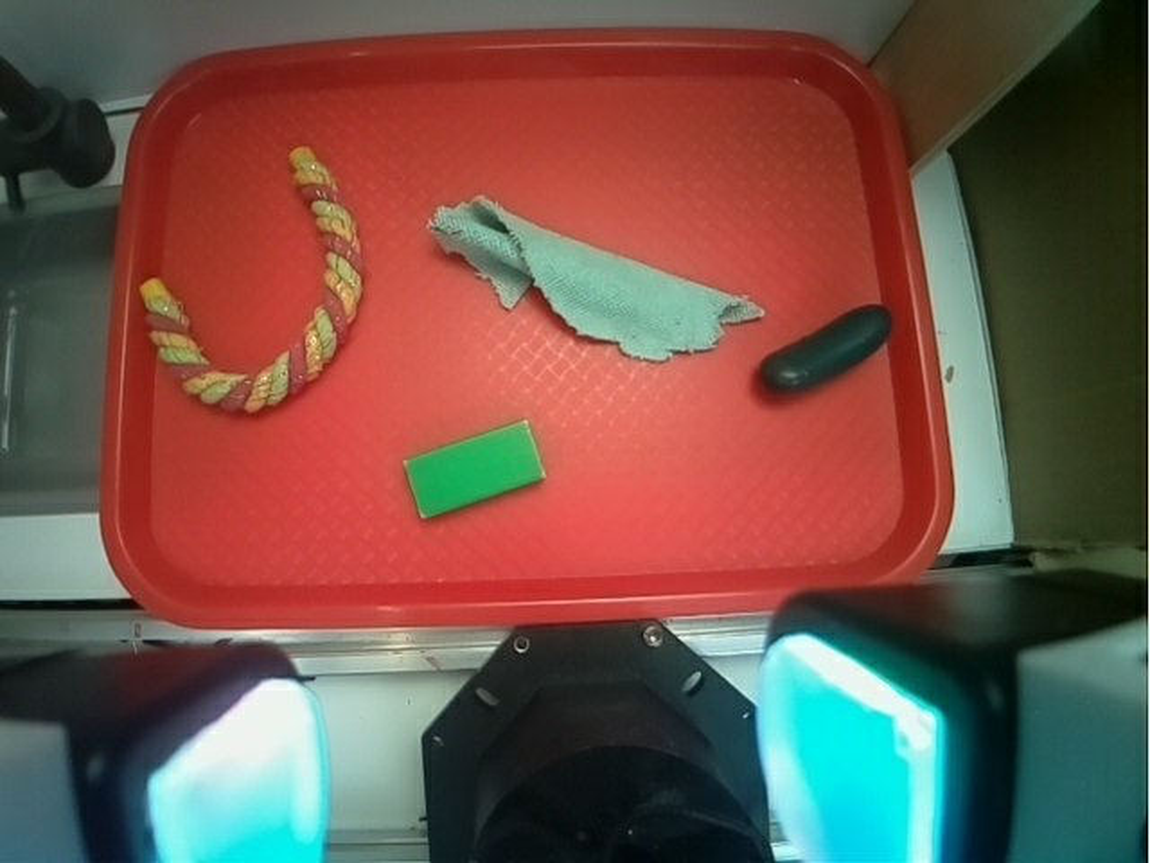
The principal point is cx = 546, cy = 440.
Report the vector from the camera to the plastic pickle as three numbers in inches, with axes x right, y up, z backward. (5.4, 1.7, -11.3)
